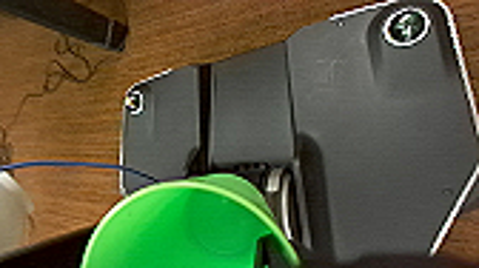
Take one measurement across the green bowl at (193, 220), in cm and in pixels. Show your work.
True size ~ 8.1 cm
Edge pixels: (101, 220), (275, 220)
Size in pixels = 275 - 101 = 174 px
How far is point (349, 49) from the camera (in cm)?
40.3
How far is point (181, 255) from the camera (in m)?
0.16
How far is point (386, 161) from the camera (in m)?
0.36
